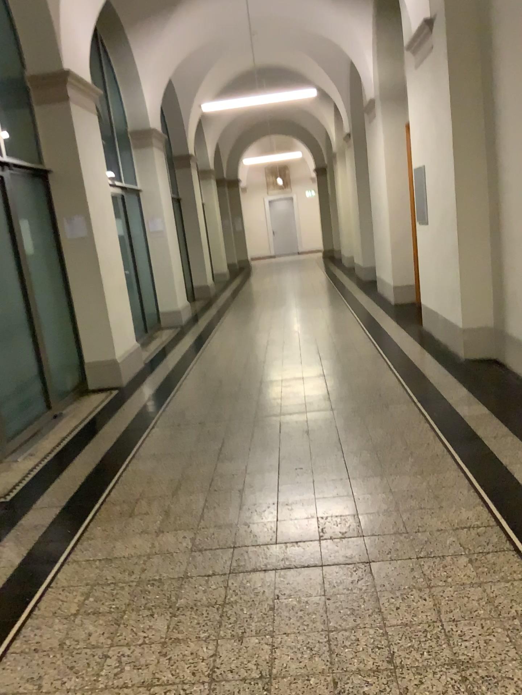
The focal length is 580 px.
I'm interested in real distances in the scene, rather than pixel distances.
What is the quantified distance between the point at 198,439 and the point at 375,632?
2276 millimetres

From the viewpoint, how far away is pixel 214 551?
2.67 metres

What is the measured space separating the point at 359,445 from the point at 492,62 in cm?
319

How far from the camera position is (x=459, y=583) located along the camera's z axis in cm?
223

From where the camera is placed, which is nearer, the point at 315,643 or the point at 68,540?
the point at 315,643

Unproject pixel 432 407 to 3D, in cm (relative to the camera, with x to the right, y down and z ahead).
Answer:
(124, 49, 416)

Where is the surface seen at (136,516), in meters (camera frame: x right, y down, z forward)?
(-0.66, 0.94, 3.09)

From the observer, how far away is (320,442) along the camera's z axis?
3797mm

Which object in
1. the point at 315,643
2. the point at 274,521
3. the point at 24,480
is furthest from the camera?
the point at 24,480

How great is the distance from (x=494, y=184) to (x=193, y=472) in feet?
11.2

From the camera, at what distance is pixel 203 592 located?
238cm

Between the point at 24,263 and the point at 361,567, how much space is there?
3801mm

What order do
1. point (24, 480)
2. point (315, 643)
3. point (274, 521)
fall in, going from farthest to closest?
point (24, 480)
point (274, 521)
point (315, 643)

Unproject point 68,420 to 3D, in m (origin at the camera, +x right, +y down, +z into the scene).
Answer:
(-1.60, 0.67, 4.82)

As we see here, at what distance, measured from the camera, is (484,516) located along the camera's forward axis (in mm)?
2668

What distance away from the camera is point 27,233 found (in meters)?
4.93

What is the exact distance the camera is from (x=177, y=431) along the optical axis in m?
4.35

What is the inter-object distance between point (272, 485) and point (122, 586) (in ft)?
3.46

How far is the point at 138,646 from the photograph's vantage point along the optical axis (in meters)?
2.11

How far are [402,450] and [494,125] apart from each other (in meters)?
2.84

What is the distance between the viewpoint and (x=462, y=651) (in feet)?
6.24

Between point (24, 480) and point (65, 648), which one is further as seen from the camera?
point (24, 480)
